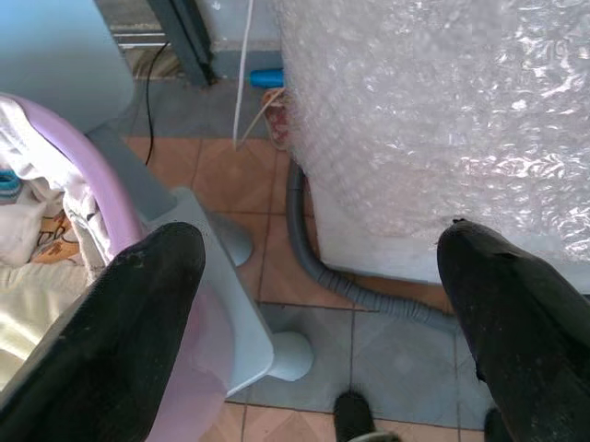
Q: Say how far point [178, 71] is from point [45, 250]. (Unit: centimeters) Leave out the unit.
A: 84.8
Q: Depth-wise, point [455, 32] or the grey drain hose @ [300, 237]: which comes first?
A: point [455, 32]
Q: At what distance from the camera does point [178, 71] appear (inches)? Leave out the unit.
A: 37.5
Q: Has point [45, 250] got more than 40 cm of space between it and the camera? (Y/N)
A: N
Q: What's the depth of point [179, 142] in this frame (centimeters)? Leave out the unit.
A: 89.8
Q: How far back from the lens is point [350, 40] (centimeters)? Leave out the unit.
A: 14.5
